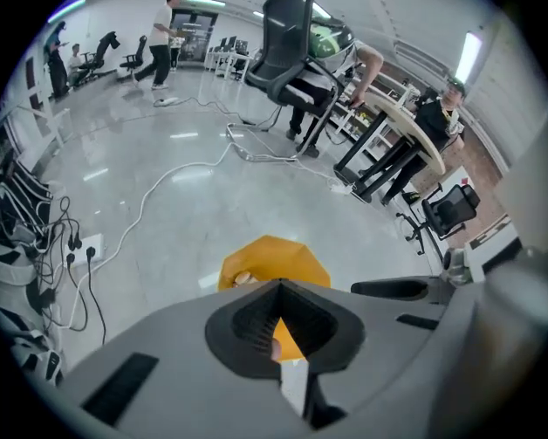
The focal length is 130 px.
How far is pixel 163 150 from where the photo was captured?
58.8 centimetres

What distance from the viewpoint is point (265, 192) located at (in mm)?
716

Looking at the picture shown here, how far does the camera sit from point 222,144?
79.8cm

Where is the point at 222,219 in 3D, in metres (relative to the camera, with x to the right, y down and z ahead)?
(-0.223, 0.001, 0.545)

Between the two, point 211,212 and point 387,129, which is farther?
point 387,129

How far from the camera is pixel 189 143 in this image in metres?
0.69

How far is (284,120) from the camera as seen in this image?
5.068ft

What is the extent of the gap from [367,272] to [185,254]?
3.230 ft

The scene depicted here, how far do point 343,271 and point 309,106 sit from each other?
96.2 cm

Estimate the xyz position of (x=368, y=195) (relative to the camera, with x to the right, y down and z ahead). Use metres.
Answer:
(0.952, -0.234, 1.139)

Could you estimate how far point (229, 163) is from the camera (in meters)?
0.72

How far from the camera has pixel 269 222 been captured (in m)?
0.62

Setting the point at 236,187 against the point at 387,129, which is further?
the point at 387,129

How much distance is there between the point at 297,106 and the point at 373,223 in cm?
110.9

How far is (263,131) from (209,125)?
49.1 centimetres

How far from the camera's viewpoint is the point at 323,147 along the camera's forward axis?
1.54m

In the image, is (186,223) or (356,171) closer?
(186,223)

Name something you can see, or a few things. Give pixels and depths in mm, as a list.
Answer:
- glossy floor (283, 205): 715 mm
